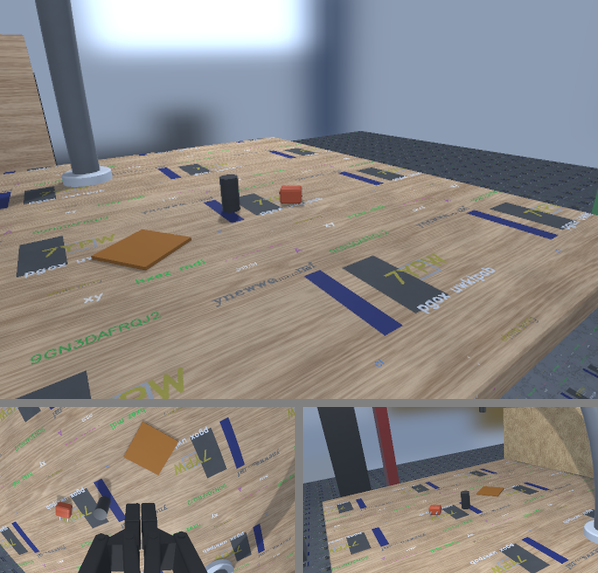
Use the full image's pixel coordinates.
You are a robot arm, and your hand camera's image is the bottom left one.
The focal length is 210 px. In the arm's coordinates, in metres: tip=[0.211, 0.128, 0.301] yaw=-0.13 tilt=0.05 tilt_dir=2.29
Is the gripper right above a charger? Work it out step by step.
Charger: pixel (64, 510)
Spot straight below the gripper: (144, 437)
Gap right in the image ≈ -0.183 m
Gap up in the image ≈ -0.154 m
Image right, in the arm's axes = (cos(yaw), sin(yaw)) = (cos(-0.13), sin(-0.13)) = (0.992, -0.130)
Image up, in the arm's axes = (-sin(yaw), cos(yaw)) = (0.130, 0.992)
Move = gap right × image right + gap up × image up = -0.183 × (0.992, -0.130) + (-0.154) × (0.130, 0.992) = (-0.202, -0.129) m
Goal = tip + move = (0.211, 0.128) + (-0.202, -0.129) = (0.009, -0.001) m
Length of the move = √((-0.202)² + (-0.129)²) = 0.240 m
Lined up (within 0.02 m)? 0.240 ≥ 0.02, so no
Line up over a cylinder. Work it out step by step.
Cylinder: pixel (102, 508)
Spot straight below the gripper: (144, 437)
Gap right in the image ≈ -0.086 m
Gap up in the image ≈ -0.129 m
Image right, in the arm's axes = (cos(yaw), sin(yaw)) = (cos(-0.13), sin(-0.13)) = (0.992, -0.130)
Image up, in the arm's axes = (-sin(yaw), cos(yaw)) = (0.130, 0.992)
Move = gap right × image right + gap up × image up = -0.086 × (0.992, -0.130) + (-0.129) × (0.130, 0.992) = (-0.102, -0.117) m
Goal = tip + move = (0.211, 0.128) + (-0.102, -0.117) = (0.109, 0.011) m
Length of the move = √((-0.102)² + (-0.117)²) = 0.155 m
Lined up already (within 0.02 m)? 0.155 ≥ 0.02, so no
